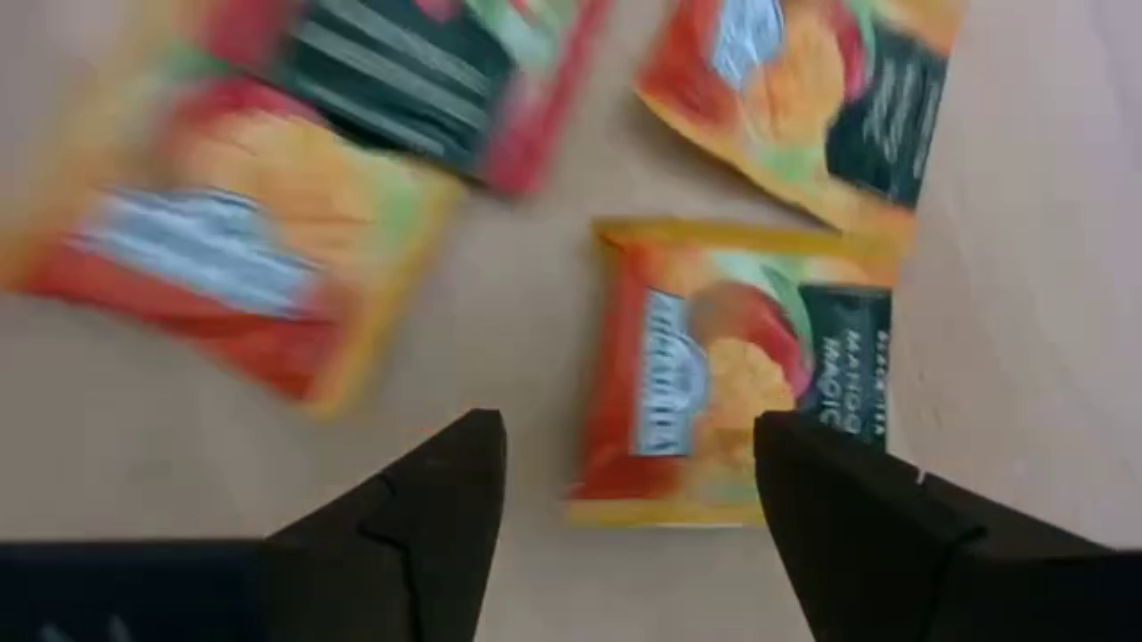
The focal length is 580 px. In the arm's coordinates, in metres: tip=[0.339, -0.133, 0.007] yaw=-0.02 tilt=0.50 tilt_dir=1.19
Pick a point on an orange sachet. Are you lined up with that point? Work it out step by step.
Orange sachet: at (741, 386)
Going straight down, the gripper lands at: (627, 420)
Gap right in the image ~ 0.025 m
Gap up in the image ~ 0.006 m
Image right, in the arm's axes = (cos(yaw), sin(yaw)) = (cos(-0.02), sin(-0.02)) = (1.000, -0.020)
Image up, in the arm's axes = (-sin(yaw), cos(yaw)) = (0.020, 1.000)
Move = gap right * image right + gap up * image up = 0.025 * (1.000, -0.020) + 0.006 * (0.020, 1.000) = (0.025, 0.005) m
Goal = tip + move = (0.339, -0.133) + (0.025, 0.005) = (0.364, -0.128) m
Distance to move = sqrt(0.025**2 + 0.005**2) = 0.025 m
Lined up (within 0.02 m)? 0.025 >= 0.02, so no
